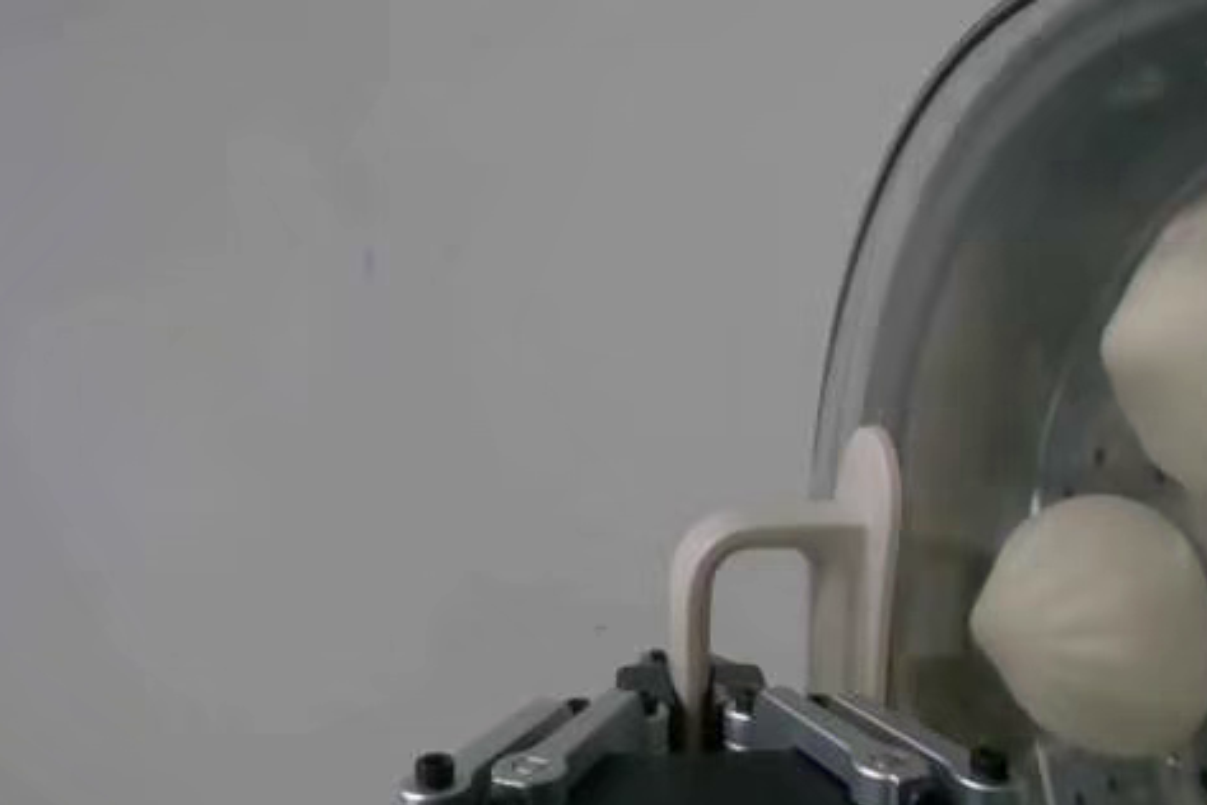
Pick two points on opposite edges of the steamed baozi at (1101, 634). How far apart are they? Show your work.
Real size ≈ 7.4 cm
Endpoints: (1055, 732), (1158, 516)
Apparent size = √((1158 - 1055)² + (732 - 516)²) = 239 px
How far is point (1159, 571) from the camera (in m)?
0.23
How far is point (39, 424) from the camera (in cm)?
51.2
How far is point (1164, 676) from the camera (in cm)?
22.5
